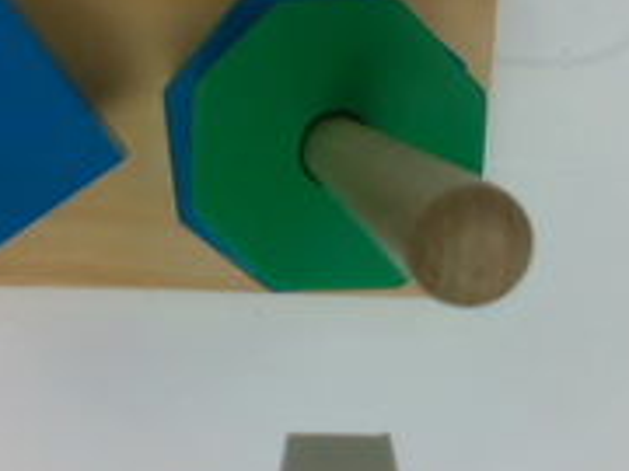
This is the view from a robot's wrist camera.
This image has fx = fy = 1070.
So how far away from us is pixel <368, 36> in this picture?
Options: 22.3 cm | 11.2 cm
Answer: 22.3 cm
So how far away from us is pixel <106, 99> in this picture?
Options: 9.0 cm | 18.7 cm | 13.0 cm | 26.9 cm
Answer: 26.9 cm
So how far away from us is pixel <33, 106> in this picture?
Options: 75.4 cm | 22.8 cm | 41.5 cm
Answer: 22.8 cm
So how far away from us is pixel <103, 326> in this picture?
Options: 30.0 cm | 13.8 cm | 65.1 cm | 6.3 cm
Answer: 30.0 cm
